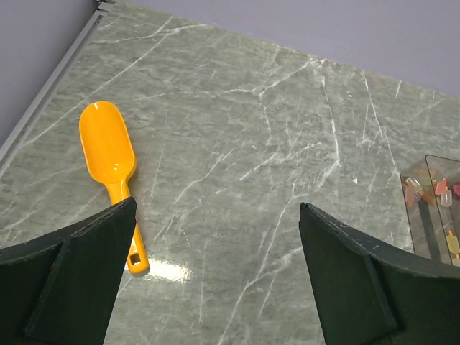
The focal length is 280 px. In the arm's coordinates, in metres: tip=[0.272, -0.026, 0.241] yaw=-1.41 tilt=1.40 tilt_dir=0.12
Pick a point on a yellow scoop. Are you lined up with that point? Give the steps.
Yellow scoop: at (106, 143)
Spot straight below the gripper: (186, 278)
Error right in the image ≈ -0.120 m
Error up in the image ≈ 0.152 m
Image right, in the arm's axes = (cos(yaw), sin(yaw)) = (cos(-1.41), sin(-1.41)) = (0.160, -0.987)
Image up, in the arm's axes = (-sin(yaw), cos(yaw)) = (0.987, 0.160)
Move = error right × image right + error up × image up = -0.120 × (0.160, -0.987) + 0.152 × (0.987, 0.160) = (0.131, 0.143) m
New position = tip + move = (0.272, -0.026) + (0.131, 0.143) = (0.403, 0.117) m
Distance to move = √(0.131² + 0.143²) = 0.194 m
Lined up (within 0.02 m)? 0.194 ≥ 0.02, so no
